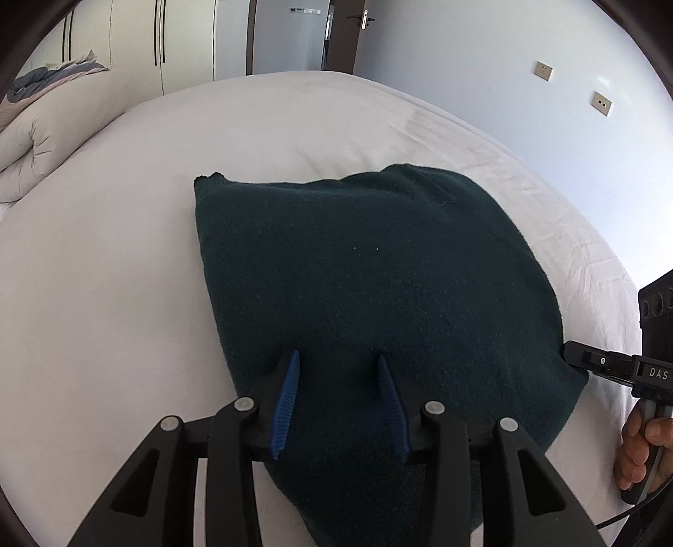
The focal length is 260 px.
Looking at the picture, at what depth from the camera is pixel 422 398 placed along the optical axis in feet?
0.269

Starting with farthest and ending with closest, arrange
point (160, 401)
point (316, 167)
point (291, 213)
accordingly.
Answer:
1. point (316, 167)
2. point (291, 213)
3. point (160, 401)

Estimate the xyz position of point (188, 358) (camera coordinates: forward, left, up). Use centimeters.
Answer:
(13.3, 8.9, -4.1)

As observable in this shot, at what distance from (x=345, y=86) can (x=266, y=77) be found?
39.2cm

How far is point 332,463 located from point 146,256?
0.680ft

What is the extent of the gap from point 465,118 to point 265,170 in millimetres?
1483

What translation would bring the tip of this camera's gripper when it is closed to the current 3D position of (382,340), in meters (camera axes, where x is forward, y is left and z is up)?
(-0.012, -0.021, 0.011)

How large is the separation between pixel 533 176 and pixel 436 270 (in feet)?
1.498

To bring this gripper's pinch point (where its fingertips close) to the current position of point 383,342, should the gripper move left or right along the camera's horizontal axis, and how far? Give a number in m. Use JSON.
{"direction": "right", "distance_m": 0.022}

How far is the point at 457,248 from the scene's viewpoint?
155mm

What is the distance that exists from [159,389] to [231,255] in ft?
0.308

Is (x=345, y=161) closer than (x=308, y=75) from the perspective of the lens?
Yes

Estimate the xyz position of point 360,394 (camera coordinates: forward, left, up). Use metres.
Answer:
(0.107, -0.010, -0.045)

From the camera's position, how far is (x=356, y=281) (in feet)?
0.439

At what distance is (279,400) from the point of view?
0.262 feet

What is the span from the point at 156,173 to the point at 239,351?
0.299 m

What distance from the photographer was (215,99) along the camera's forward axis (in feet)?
1.666

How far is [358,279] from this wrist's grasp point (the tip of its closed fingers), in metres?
0.042

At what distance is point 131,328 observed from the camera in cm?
13.7

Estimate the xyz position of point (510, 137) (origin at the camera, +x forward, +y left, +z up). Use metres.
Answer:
(0.950, -0.908, 0.801)

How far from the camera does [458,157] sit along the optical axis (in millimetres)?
347

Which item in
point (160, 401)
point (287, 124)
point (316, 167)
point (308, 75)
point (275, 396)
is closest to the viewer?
point (275, 396)

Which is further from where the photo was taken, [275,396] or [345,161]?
[345,161]

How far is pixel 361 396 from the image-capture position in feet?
0.348

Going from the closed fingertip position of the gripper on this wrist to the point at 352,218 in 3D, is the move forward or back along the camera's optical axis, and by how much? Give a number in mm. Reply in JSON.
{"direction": "forward", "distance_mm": 27}

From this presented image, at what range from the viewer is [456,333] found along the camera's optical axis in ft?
0.402

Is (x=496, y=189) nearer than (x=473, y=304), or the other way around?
(x=473, y=304)
